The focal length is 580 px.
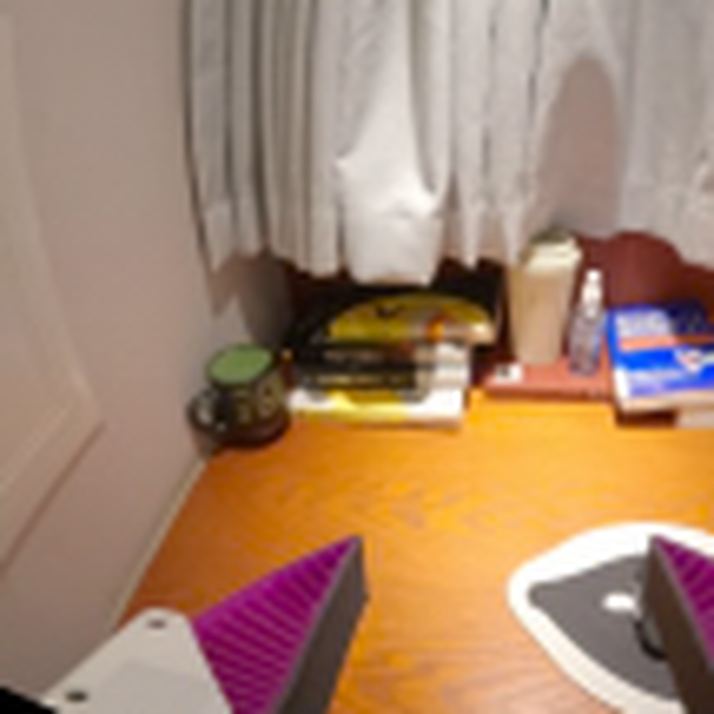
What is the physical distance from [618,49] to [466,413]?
0.46 metres

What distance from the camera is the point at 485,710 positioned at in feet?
1.25

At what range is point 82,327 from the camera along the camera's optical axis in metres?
0.48

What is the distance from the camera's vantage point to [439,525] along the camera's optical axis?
1.821 ft

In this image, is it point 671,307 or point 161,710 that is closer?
point 161,710

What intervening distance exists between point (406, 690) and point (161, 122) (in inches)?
22.58

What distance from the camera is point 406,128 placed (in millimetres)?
537

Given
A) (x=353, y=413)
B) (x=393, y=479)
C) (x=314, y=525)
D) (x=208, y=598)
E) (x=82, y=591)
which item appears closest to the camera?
(x=82, y=591)

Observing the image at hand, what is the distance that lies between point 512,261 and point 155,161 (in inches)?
15.65

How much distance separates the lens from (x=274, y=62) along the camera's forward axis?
0.56 meters

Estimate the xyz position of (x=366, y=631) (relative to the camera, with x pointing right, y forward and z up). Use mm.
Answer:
(-3, 465, -237)

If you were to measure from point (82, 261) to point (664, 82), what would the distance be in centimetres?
66.2

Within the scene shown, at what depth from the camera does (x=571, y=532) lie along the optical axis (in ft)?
1.69

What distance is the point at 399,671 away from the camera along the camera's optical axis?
16.83 inches

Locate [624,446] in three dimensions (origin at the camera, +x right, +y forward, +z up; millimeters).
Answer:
(298, 601, -105)

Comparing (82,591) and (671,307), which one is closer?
(82,591)

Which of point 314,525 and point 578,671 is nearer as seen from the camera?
point 578,671

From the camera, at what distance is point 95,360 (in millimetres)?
496

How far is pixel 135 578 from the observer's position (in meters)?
0.54

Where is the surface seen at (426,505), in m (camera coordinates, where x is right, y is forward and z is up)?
(0.067, 0.581, -0.153)

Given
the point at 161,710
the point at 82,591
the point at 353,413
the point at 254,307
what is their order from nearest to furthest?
the point at 161,710
the point at 82,591
the point at 353,413
the point at 254,307

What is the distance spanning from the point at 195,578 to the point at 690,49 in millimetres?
780

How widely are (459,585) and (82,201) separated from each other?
0.48 m
